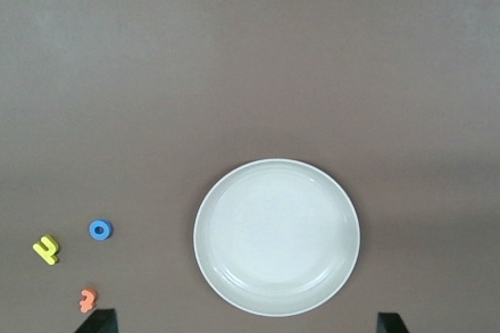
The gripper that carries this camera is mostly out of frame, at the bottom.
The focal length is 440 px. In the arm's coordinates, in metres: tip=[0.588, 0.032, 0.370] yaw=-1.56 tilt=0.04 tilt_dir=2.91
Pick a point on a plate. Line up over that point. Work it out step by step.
Plate: at (275, 227)
Going straight down, the gripper lands at: (270, 165)
Offset right in the image: about 0.004 m
Offset up in the image: about -0.080 m
Image right, in the arm's axes = (cos(yaw), sin(yaw)) = (cos(-1.56), sin(-1.56)) = (0.011, -1.000)
Image up, in the arm's axes = (-sin(yaw), cos(yaw)) = (1.000, 0.011)
Move = offset right * image right + offset up * image up = 0.004 * (0.011, -1.000) + (-0.080) * (1.000, 0.011) = (-0.080, -0.005) m
Goal = tip + move = (0.588, 0.032) + (-0.080, -0.005) = (0.508, 0.027) m
Length of the move = sqrt((-0.080)^2 + (-0.005)^2) = 0.080 m
Lined up before the move (within 0.02 m)? 0.080 >= 0.02, so no
